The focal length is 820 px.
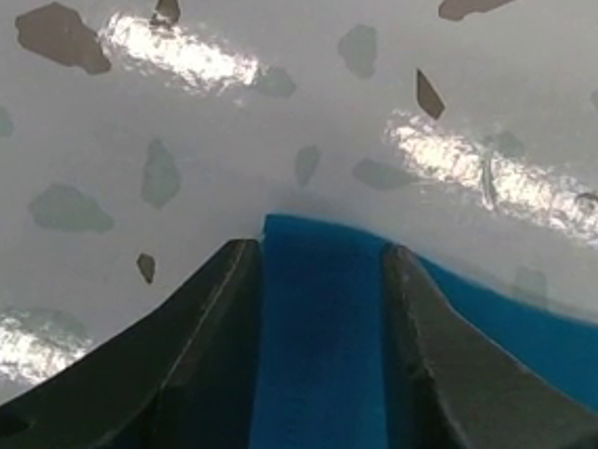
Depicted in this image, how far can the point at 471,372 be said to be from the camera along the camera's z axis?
8.9 cm

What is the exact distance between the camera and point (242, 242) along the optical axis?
148 mm

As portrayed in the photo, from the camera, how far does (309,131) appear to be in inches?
6.73

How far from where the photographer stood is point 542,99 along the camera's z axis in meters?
0.168

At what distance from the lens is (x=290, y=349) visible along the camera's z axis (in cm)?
17.9

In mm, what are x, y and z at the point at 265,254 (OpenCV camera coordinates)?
(-7, 6, 175)

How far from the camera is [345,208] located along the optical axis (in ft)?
0.568

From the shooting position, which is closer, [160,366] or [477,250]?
[160,366]

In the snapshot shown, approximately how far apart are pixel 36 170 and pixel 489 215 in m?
0.095

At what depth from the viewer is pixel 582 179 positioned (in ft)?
0.559

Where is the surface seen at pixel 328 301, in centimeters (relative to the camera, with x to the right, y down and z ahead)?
(0.7, 1.6, 17.7)

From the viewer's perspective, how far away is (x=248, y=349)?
5.34 inches

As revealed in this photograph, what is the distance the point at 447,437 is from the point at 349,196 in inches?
4.15

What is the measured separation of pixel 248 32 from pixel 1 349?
0.084 metres

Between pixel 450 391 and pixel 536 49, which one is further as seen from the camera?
pixel 536 49

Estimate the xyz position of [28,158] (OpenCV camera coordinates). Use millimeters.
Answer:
(-56, -14, 174)

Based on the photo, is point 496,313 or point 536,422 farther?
point 496,313

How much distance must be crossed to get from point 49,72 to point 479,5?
3.58 inches

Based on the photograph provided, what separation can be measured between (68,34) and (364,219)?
73 mm

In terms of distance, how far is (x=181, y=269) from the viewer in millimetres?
176

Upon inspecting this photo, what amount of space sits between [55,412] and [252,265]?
0.203 feet
